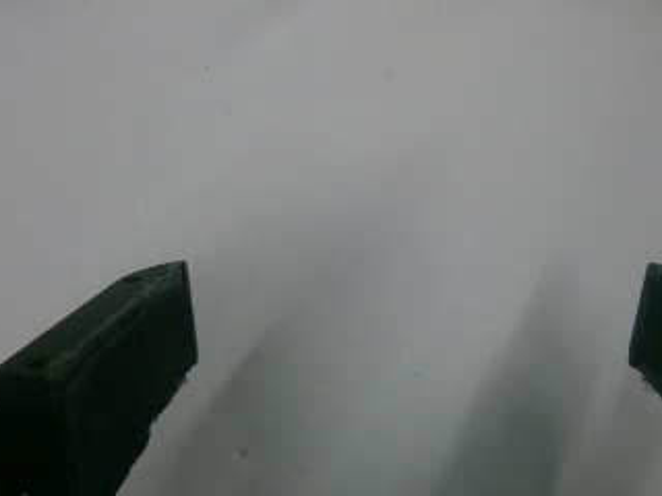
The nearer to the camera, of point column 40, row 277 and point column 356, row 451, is point column 356, row 451.
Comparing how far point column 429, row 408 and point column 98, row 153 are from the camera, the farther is point column 98, row 153.
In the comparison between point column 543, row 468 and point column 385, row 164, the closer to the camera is point column 543, row 468.
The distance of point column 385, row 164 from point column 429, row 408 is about 7.8 cm.
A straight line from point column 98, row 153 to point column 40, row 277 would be 4.5 cm long.
